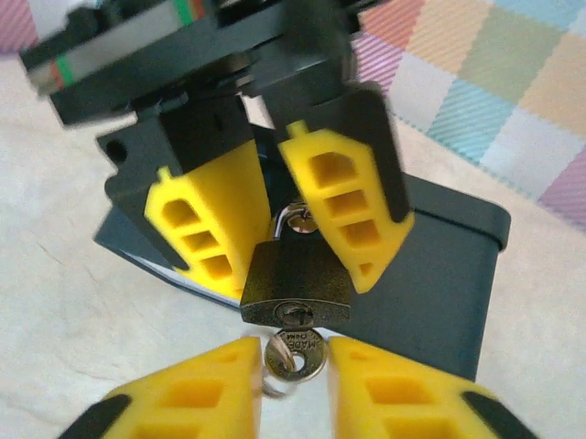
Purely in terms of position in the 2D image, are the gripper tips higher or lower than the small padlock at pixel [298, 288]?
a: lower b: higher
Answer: a
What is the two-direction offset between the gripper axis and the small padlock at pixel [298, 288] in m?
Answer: Right 0.001 m and up 0.012 m.
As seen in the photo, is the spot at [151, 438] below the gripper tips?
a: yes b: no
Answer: a
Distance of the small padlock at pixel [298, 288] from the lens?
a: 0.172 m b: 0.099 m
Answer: b
